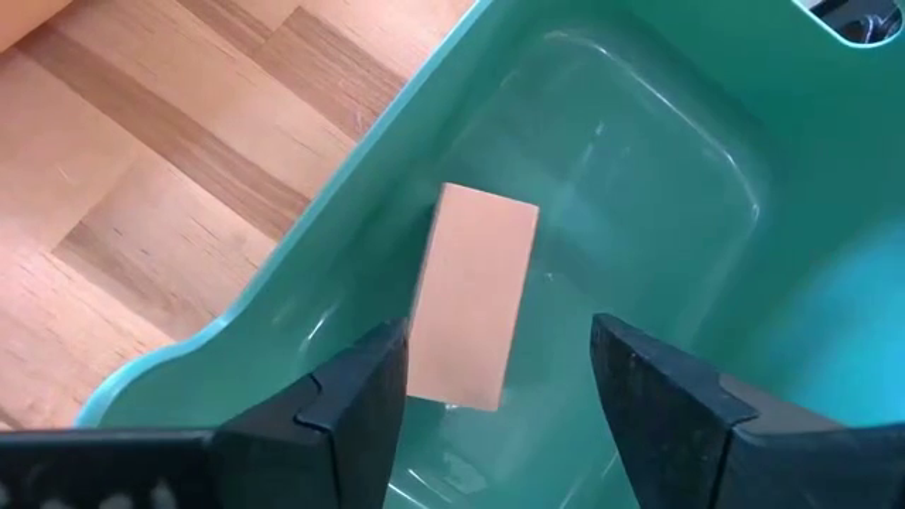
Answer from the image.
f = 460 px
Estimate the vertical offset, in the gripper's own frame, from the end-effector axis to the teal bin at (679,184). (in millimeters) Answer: 20mm up.
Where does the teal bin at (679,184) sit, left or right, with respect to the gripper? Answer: Right.
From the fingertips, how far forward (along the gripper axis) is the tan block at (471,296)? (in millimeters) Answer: Approximately 23mm.
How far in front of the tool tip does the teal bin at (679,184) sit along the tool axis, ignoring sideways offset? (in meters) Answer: Approximately 0.077m.
